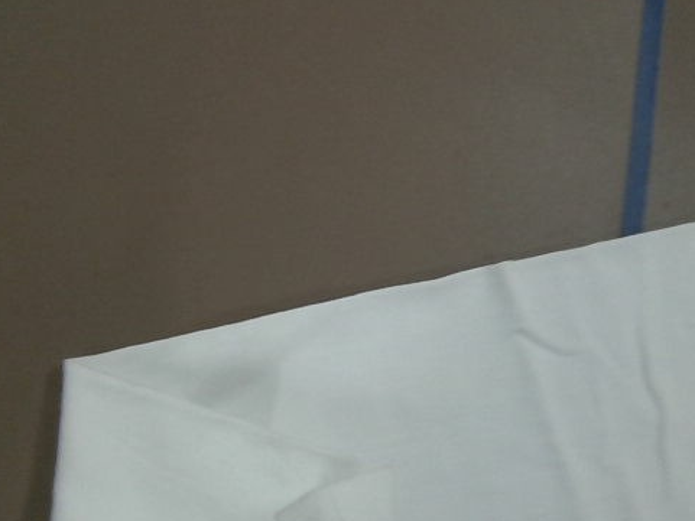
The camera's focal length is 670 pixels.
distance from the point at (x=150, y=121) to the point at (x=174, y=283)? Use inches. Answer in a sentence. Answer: A straight line from the point at (x=150, y=121) to the point at (x=174, y=283) would be 2.3 inches long.
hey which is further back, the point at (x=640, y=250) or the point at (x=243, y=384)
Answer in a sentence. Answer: Comparing the point at (x=640, y=250) with the point at (x=243, y=384), the object at greater depth is the point at (x=640, y=250).
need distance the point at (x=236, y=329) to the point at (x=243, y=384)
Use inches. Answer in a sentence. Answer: Between the point at (x=236, y=329) and the point at (x=243, y=384), the distance is 0.7 inches.
